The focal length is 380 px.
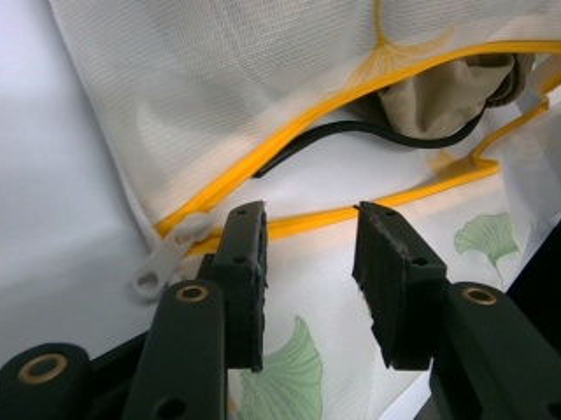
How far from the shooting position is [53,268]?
0.096 m

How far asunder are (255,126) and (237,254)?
2.63 inches

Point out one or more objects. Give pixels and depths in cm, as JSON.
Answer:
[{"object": "yellow zipper", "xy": [293, 130], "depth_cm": 13.9}, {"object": "thin black strap", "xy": [349, 126], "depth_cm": 18.2}]

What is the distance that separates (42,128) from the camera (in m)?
0.108

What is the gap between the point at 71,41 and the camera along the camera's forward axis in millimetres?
117

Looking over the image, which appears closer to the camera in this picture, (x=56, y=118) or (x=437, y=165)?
(x=56, y=118)

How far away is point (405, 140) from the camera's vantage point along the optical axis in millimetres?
204

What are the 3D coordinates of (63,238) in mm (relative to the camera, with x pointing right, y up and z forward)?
(-57, -8, 100)

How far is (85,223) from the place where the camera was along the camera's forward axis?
0.344 feet

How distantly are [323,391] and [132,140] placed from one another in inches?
4.13

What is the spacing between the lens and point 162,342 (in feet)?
0.184

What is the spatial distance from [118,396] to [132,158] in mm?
77

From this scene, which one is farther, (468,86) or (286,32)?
(468,86)

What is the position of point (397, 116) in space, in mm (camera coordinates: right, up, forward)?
(61, 49, 198)

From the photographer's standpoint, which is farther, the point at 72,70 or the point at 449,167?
the point at 449,167

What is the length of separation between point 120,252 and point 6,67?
0.063 m

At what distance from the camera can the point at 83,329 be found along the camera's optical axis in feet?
0.313

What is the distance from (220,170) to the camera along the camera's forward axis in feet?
0.423
